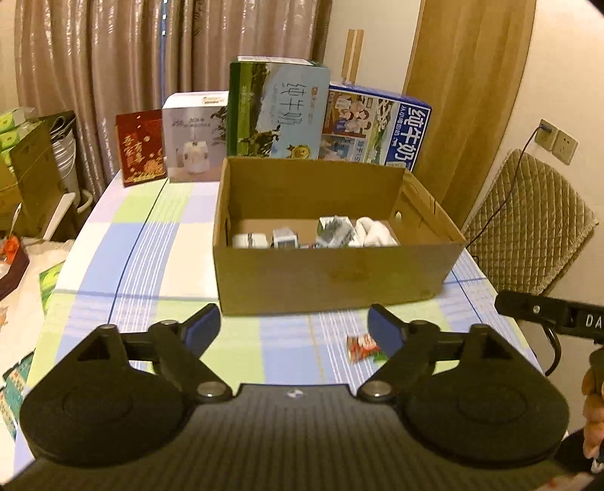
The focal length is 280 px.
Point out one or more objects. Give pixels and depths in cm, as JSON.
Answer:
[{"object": "quilted tan chair", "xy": [529, 226], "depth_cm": 68.6}, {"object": "plain cream wall strip", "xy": [373, 34], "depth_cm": 75.1}, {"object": "wooden door panel", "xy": [464, 94], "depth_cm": 68.1}, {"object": "table", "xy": [125, 246], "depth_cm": 43.4}]

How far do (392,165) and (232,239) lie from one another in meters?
0.470

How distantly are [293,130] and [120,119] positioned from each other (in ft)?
1.234

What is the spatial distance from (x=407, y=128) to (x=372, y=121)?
0.098 metres

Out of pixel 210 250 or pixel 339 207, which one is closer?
pixel 210 250

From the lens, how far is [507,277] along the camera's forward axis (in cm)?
76.5

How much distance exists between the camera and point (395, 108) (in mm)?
596

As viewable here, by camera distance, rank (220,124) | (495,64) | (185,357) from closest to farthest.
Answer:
(185,357) < (220,124) < (495,64)

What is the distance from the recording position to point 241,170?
0.454 meters

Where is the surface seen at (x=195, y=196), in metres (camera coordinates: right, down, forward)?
(-0.212, -0.092, 0.568)

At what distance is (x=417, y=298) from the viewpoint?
41.7 cm

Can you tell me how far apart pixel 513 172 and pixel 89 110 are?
6.409 ft

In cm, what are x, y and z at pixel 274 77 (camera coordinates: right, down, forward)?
(-4.0, -31.6, 48.4)

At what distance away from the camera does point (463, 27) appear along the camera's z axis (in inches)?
20.73

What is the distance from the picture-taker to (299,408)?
54mm

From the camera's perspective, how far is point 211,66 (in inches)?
46.96

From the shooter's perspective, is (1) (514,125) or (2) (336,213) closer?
(2) (336,213)

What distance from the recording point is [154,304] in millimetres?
363
